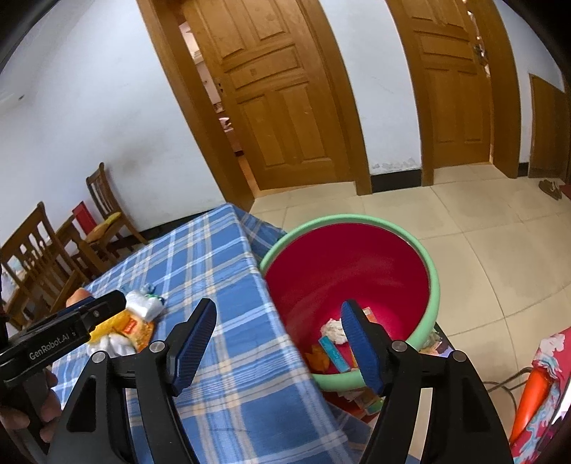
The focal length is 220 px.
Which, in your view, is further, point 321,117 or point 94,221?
point 94,221

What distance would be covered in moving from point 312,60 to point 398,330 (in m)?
1.405

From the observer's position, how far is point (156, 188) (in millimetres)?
1526

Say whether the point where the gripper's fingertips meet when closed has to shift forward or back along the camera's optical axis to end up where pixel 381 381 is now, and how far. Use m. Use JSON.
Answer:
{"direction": "back", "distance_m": 0.069}

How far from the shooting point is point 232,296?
0.856 ft

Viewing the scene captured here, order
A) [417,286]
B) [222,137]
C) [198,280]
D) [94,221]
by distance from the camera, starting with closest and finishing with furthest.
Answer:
[417,286] → [198,280] → [222,137] → [94,221]

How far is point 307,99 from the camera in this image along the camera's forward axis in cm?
118.5

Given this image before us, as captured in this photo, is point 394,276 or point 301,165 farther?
point 301,165

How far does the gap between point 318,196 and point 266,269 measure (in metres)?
1.239

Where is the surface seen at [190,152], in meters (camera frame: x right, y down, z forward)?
(-0.599, -0.613, 1.292)

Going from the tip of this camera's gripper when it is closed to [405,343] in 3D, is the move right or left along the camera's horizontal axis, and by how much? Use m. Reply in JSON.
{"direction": "right", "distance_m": 0.049}

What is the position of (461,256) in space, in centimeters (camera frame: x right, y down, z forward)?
(80.8, 5.5, 74.1)

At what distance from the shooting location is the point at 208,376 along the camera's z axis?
185 mm

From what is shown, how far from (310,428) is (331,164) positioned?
5.049 ft

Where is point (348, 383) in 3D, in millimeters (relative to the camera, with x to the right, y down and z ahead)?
(60, 122, 160)

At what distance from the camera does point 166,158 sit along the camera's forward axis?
1336 mm

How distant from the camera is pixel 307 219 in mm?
1324

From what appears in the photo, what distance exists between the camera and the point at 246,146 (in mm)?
1583

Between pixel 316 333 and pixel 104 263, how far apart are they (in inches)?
59.71

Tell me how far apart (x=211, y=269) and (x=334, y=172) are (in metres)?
1.380

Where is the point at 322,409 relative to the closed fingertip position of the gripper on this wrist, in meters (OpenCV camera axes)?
(0.032, 0.093, 0.007)

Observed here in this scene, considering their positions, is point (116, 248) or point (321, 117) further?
point (116, 248)

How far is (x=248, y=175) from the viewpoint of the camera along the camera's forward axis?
1.867 metres

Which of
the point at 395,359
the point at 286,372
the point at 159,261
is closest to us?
the point at 395,359

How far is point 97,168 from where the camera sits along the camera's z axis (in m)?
1.377

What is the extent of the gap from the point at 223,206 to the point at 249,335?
1.114 ft

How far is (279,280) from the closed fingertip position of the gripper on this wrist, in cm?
21.7
